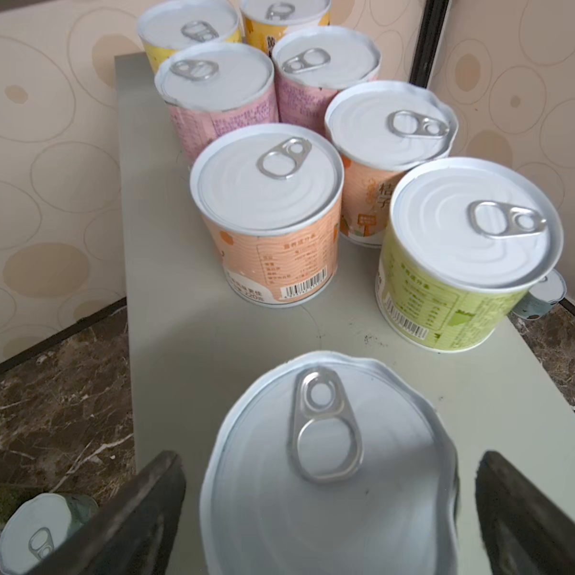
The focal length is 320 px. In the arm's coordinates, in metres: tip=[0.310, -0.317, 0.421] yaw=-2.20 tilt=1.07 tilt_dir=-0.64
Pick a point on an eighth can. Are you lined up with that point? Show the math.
Eighth can: pixel (336, 528)
Where the gripper would land if lowered vertically: (326, 474)
Error right in the image ≈ 0.003 m
Error up in the image ≈ -0.013 m
Image right, in the arm's axes = (cos(yaw), sin(yaw)) = (cos(-2.20), sin(-2.20)) = (-0.589, -0.808)
Image up, in the arm's axes = (-sin(yaw), cos(yaw)) = (0.808, -0.589)
Move = error right × image right + error up × image up = 0.003 × (-0.589, -0.808) + (-0.013) × (0.808, -0.589) = (-0.012, 0.005) m
New position = tip + move = (0.310, -0.317) + (-0.012, 0.005) = (0.298, -0.312) m
Length of the move = √((-0.012)² + 0.005²) = 0.013 m
Lined up (within 0.02 m)? 0.013 < 0.02, so yes
